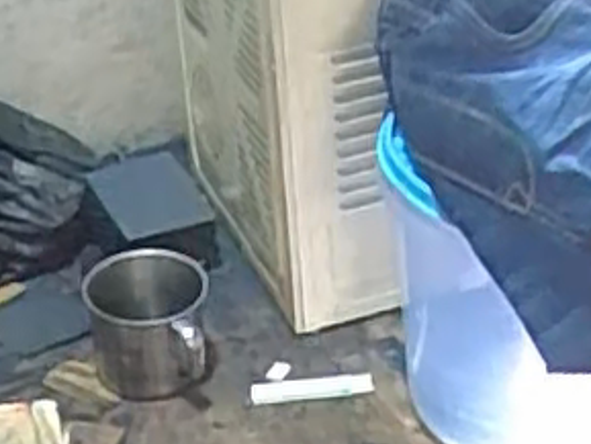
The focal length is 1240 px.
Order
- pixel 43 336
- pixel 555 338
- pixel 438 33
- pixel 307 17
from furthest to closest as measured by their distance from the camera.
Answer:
pixel 43 336 > pixel 307 17 > pixel 438 33 > pixel 555 338

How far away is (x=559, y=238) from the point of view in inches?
24.84

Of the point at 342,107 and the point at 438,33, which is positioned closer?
the point at 438,33

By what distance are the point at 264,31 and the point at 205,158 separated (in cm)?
17.4

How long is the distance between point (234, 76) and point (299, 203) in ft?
0.35

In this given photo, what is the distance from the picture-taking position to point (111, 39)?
43.20 inches

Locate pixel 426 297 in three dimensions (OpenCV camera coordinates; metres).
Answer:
(0.096, 0.055, 0.909)

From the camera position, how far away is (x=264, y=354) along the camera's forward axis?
0.87 metres

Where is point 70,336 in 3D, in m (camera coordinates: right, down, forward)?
(-0.160, 0.081, 0.884)

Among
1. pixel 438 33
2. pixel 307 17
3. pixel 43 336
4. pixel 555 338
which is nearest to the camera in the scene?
pixel 555 338

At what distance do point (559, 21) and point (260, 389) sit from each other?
314mm

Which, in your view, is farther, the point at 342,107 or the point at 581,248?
the point at 342,107

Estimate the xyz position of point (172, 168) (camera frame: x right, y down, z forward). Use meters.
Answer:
(-0.099, -0.043, 1.004)

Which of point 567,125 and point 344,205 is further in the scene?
point 344,205

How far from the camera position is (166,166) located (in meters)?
1.01

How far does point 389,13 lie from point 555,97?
130mm

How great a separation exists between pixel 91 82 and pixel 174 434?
0.39 metres

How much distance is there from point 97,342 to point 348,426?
0.19m

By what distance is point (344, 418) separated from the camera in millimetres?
830

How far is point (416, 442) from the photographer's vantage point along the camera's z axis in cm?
80.2

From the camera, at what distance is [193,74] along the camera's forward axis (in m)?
0.97

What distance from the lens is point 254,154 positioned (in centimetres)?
93.5

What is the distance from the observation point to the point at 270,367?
85.7 cm
